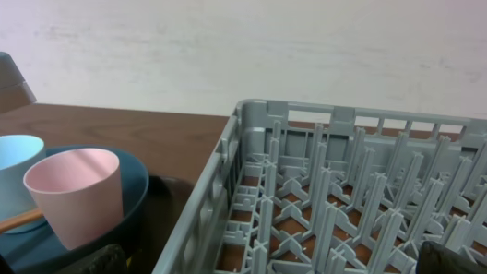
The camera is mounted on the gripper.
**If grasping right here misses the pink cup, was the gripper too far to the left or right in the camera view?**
right

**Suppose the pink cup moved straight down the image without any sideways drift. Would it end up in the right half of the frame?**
no

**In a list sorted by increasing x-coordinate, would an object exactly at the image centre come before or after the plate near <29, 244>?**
after

